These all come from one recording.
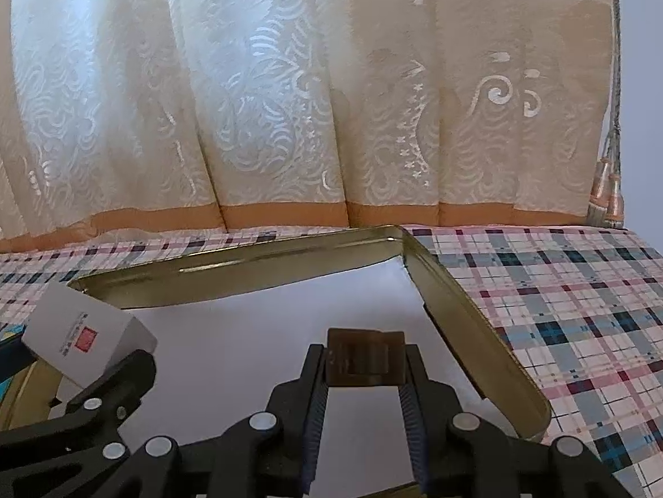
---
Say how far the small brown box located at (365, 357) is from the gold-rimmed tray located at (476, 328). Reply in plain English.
Just about 4.0 in.
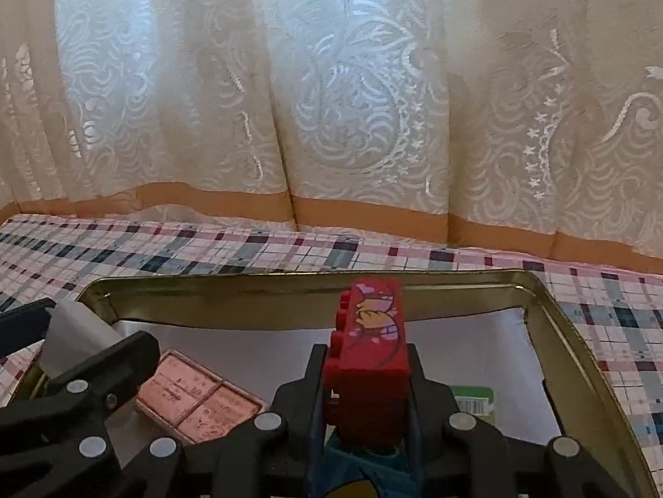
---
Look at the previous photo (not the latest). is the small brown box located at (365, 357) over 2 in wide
no
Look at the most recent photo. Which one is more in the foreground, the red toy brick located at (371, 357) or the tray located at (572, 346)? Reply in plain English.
Looks like the red toy brick.
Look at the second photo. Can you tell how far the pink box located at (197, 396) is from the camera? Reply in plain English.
The depth is 6.0 in.
